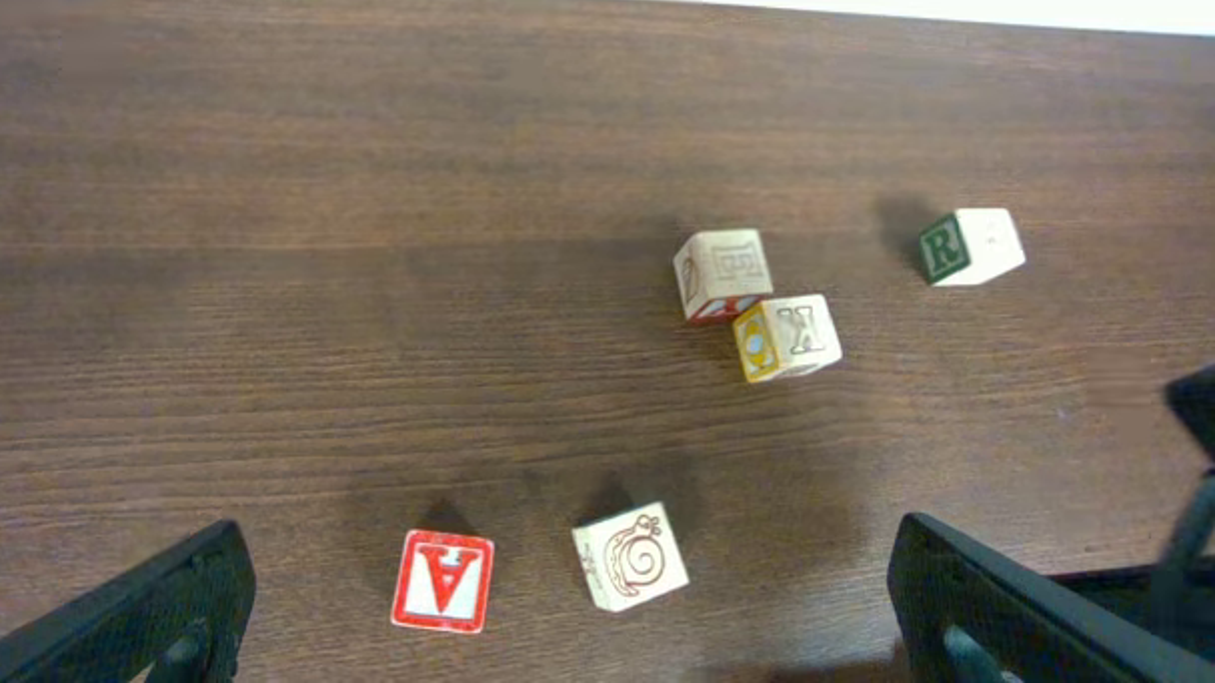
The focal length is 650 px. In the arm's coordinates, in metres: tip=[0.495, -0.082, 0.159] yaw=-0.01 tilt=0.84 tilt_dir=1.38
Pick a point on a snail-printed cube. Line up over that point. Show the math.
Snail-printed cube: at (629, 555)
Going straight down, the gripper lands at: (494, 563)
Gap right in the picture ≈ 0.048 m
Gap up in the picture ≈ 0.002 m
Picture right, in the arm's axes = (cos(yaw), sin(yaw)) = (cos(-0.01), sin(-0.01)) = (1.000, -0.010)
Picture up, in the arm's axes = (-sin(yaw), cos(yaw)) = (0.010, 1.000)
Move = gap right × picture right + gap up × picture up = 0.048 × (1.000, -0.010) + 0.002 × (0.010, 1.000) = (0.048, 0.002) m
Goal = tip + move = (0.495, -0.082) + (0.048, 0.002) = (0.543, -0.080) m
Distance to move = √(0.048² + 0.002²) = 0.048 m
Already lined up (within 0.02 m)? 0.048 ≥ 0.02, so no
